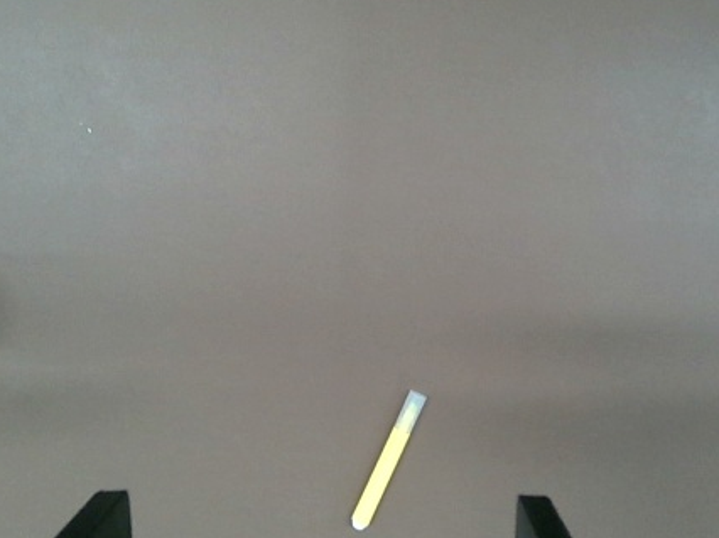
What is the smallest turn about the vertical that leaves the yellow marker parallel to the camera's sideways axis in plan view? 66°
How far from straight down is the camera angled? 6°
